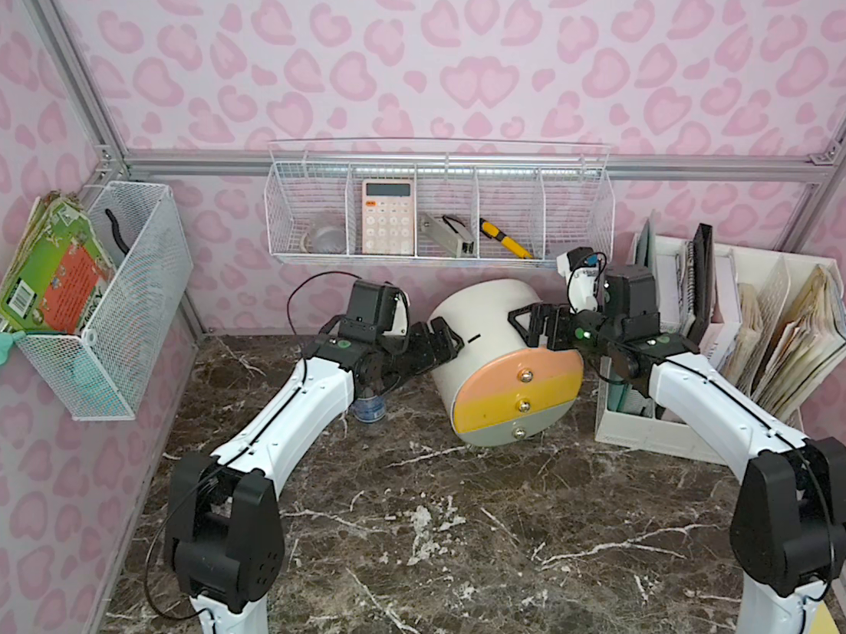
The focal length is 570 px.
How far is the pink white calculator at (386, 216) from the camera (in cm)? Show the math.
Actual span ≈ 12.6 cm
Edge pixels: (386, 179), (386, 254)
Apparent span = 254 − 179 = 75 px
Depth = focal length × actual span / apparent span = 570 × 12.6 / 75 = 95.8 cm
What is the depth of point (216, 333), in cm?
126.2
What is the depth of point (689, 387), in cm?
62.8
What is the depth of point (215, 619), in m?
0.551
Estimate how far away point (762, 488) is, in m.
0.506
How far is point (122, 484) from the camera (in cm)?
100.1
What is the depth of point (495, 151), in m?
0.980
